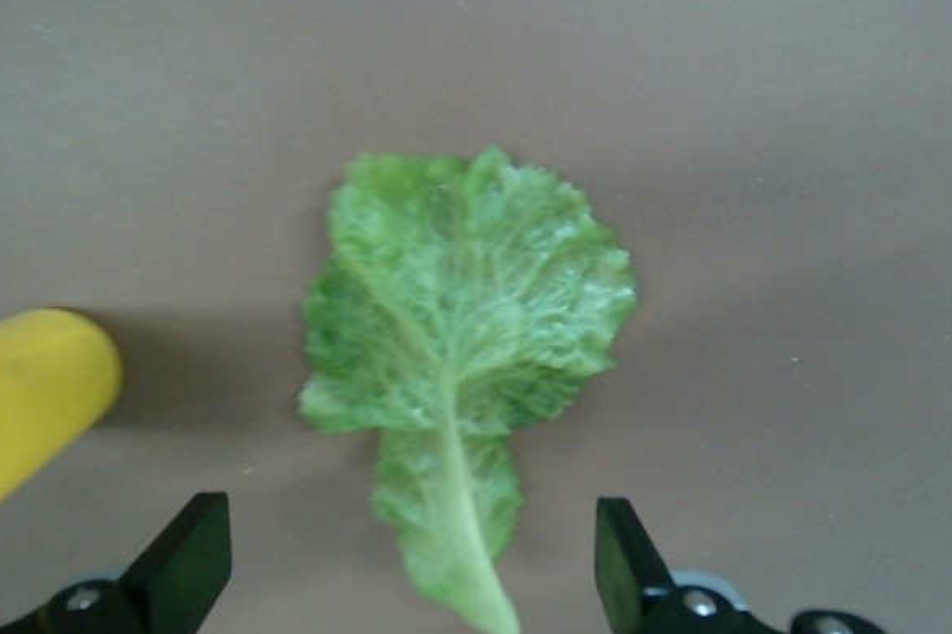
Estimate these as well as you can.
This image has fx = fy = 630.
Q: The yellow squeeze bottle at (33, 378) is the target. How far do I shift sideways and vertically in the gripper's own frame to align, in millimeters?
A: 117 mm to the left / 28 mm up.
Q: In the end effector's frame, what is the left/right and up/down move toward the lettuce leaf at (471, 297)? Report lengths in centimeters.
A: 1.6 cm to the right / 4.9 cm up.
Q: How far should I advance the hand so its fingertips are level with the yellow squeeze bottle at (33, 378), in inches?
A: 1.1 in.
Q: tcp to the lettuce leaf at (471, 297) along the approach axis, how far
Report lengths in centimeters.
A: 5.6 cm.
